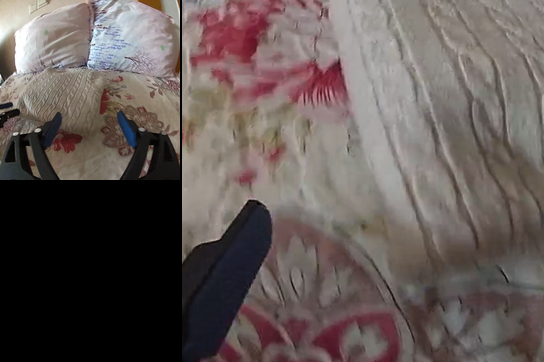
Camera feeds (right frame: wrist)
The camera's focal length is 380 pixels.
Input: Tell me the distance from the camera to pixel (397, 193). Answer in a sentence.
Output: I'd estimate 12.3 cm.
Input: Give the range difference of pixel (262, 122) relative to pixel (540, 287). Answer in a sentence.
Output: The gap is 4.0 cm.
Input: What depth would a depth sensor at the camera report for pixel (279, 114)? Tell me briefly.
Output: Maybe 17.8 cm.
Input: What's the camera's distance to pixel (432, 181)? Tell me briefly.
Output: 12.0 cm, roughly.
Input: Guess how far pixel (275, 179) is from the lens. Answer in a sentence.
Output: That's 16.1 cm.
